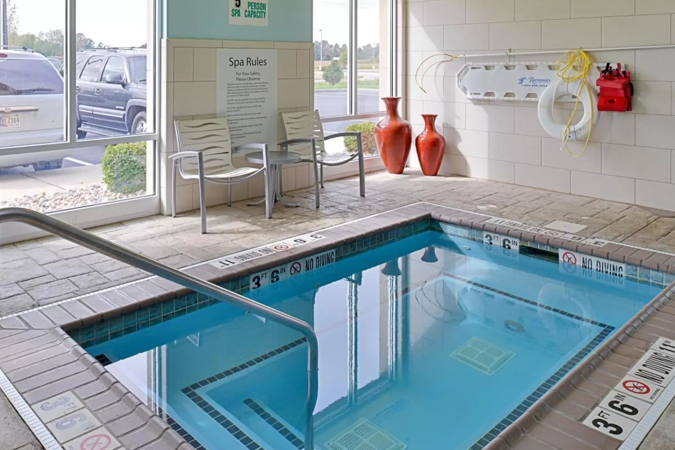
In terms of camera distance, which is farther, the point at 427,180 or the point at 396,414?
the point at 427,180

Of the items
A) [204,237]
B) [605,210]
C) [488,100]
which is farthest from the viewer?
[488,100]

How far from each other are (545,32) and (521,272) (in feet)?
9.31

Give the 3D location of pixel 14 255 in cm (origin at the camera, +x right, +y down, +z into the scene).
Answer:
(-211, 20, 416)

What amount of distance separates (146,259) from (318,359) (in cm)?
139

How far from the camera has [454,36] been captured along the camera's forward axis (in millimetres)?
6919

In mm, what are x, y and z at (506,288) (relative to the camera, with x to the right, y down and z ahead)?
(1098, 411, 4188)

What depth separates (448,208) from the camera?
5544 millimetres

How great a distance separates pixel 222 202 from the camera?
574 centimetres

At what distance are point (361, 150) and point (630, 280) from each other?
104 inches

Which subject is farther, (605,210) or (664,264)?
(605,210)

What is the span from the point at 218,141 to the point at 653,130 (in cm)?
372

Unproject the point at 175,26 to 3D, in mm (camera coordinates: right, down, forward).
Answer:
(-1283, -1574, 5079)

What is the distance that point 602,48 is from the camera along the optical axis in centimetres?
576

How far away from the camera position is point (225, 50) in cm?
547

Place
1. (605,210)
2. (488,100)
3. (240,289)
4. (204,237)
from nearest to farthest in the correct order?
(240,289) < (204,237) < (605,210) < (488,100)

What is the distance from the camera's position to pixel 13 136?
443cm

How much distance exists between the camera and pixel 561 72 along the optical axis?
602cm

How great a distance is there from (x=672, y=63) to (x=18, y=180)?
5203 mm

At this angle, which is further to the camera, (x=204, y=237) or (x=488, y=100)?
(x=488, y=100)

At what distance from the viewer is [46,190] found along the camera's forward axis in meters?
4.70

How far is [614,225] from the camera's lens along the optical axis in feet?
16.4

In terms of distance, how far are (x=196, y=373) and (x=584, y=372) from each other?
173 cm
